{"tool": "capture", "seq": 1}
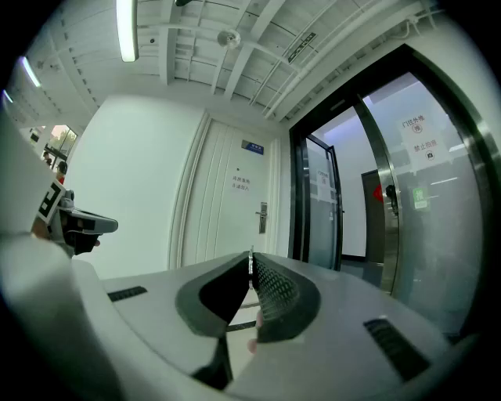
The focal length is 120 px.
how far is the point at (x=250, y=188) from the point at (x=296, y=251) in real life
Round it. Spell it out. eighty-six centimetres
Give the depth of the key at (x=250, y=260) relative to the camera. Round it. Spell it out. ten centimetres
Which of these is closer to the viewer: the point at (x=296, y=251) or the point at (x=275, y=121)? the point at (x=296, y=251)
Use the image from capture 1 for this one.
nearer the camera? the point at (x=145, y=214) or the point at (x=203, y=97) the point at (x=145, y=214)
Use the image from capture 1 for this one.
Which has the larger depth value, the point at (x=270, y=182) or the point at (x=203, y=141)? the point at (x=270, y=182)
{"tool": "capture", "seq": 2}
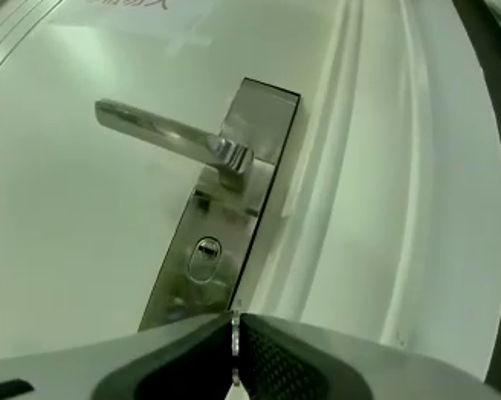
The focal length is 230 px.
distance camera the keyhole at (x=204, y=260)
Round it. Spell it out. nineteen centimetres
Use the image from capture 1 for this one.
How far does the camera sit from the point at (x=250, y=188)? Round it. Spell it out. one hundred twenty-two centimetres
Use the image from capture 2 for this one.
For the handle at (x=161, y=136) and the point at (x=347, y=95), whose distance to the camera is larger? the point at (x=347, y=95)
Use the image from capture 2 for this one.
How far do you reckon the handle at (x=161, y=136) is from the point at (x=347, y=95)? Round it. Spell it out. nineteen centimetres
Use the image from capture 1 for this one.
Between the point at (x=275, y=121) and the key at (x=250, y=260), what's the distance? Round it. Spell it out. one hundred eighty-seven centimetres
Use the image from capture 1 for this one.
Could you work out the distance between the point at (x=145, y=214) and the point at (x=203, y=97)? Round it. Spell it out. one hundred forty-four centimetres
